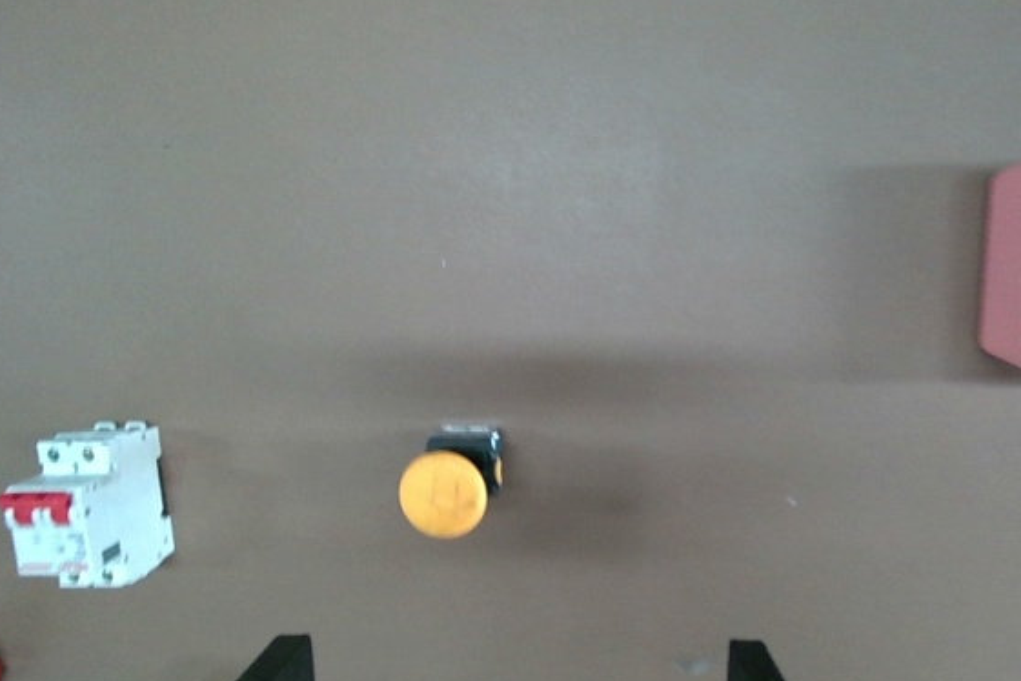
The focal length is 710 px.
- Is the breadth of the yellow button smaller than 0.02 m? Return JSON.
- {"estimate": false}
